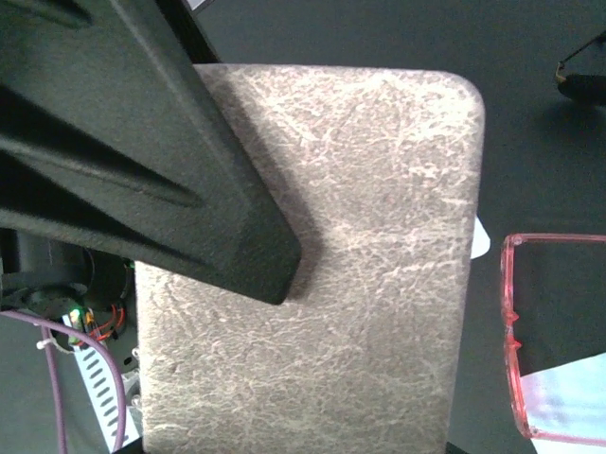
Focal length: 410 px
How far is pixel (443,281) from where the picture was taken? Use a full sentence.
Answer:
The distance between the camera and pixel (443,281) comes out to 3 inches.
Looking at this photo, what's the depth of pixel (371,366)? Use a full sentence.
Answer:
The estimated depth of pixel (371,366) from the camera is 3 inches.
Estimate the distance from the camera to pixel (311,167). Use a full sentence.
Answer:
Relative to the camera, pixel (311,167) sits at a depth of 3 inches.
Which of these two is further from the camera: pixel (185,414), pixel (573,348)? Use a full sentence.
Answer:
Of pixel (185,414) and pixel (573,348), the camera is farther from pixel (573,348).
